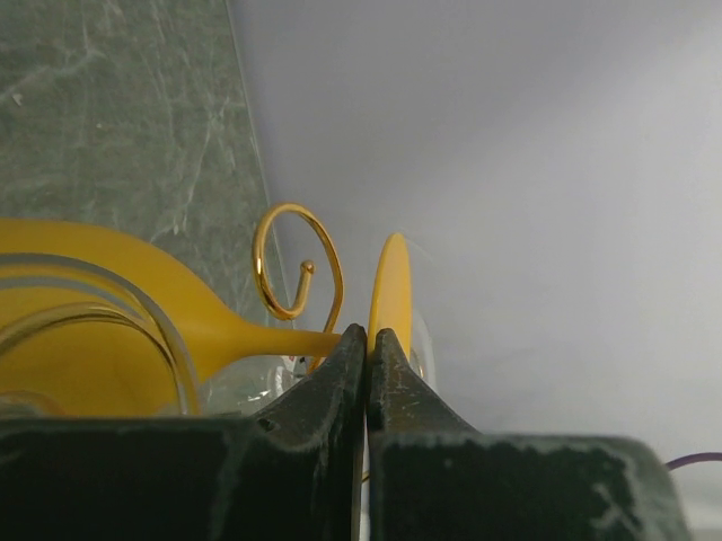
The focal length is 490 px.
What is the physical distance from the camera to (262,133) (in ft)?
2.605

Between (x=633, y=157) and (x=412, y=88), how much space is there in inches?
12.48

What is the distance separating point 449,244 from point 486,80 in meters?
0.235

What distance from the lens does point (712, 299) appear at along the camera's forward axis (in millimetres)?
618

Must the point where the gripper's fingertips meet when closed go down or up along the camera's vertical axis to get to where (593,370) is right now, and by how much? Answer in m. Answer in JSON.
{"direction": "down", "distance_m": 0.128}

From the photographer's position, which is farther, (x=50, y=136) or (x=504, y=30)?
(x=504, y=30)

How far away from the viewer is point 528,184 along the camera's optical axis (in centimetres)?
66.7

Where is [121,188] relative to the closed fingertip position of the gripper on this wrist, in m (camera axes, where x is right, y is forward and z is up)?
(-0.251, 0.370, 0.103)

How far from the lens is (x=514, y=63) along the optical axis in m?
0.644

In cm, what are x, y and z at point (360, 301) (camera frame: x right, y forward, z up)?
(0.1, 79.9, -5.1)

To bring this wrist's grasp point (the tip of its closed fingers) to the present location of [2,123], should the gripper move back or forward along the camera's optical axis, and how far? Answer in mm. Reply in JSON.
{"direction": "forward", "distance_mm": 272}

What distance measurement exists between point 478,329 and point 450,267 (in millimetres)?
105

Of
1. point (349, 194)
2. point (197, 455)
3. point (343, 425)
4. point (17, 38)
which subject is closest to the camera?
point (197, 455)

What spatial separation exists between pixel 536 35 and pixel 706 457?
64.9cm

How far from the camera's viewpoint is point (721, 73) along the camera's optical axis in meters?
0.562

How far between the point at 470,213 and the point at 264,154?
0.344m

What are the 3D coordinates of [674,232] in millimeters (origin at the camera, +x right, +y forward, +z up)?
(415, 615, 50)

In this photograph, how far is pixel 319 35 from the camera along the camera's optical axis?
2.412 ft

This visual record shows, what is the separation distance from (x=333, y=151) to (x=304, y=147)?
0.051 m

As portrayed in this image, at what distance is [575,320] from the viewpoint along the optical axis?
682mm

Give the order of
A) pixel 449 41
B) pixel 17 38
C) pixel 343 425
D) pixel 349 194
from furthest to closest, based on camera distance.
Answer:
pixel 349 194 → pixel 449 41 → pixel 17 38 → pixel 343 425

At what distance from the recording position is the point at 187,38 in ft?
2.098

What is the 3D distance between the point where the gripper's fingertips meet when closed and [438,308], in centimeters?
61.6

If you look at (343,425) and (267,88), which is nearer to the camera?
(343,425)

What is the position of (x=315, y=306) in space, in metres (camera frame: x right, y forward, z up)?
(-0.076, 0.834, -0.060)

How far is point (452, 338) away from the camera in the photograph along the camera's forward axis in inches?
29.66

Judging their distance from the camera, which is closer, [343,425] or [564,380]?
[343,425]
